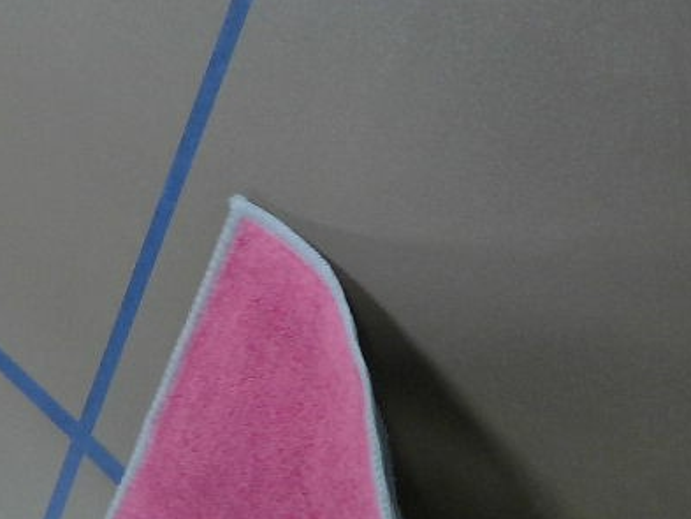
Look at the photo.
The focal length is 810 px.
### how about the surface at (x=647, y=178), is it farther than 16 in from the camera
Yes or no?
No.

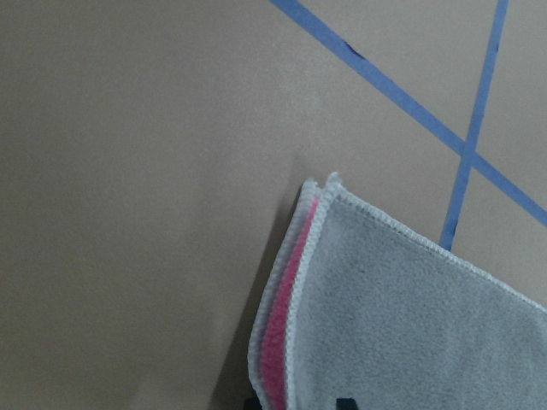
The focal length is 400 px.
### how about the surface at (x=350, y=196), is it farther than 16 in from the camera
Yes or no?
No.

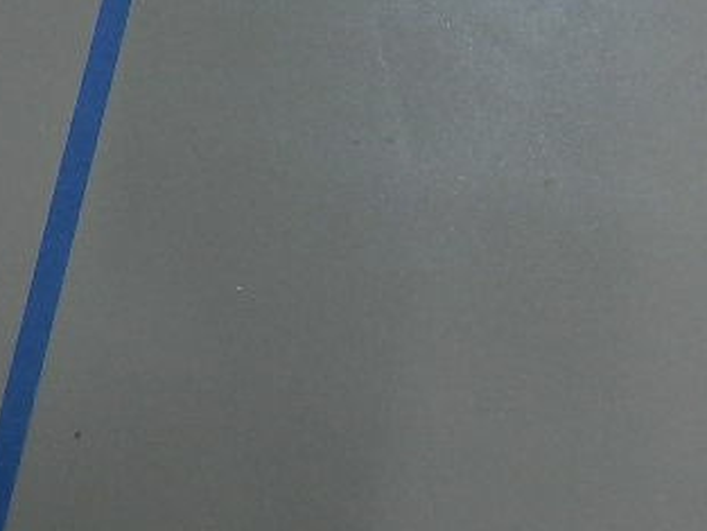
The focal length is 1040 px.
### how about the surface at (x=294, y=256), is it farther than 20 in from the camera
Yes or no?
No.

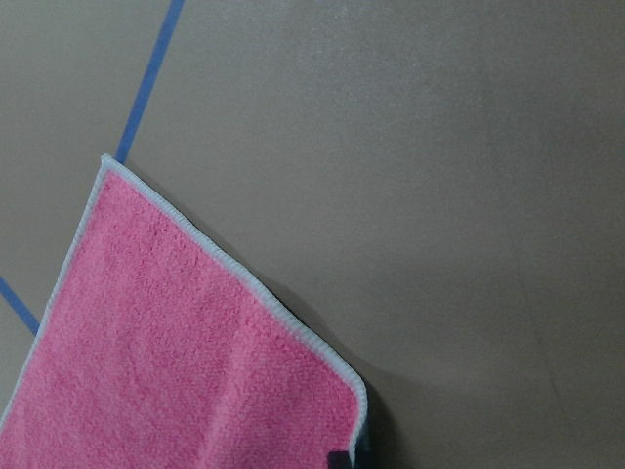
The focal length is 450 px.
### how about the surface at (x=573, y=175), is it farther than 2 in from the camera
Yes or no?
Yes.

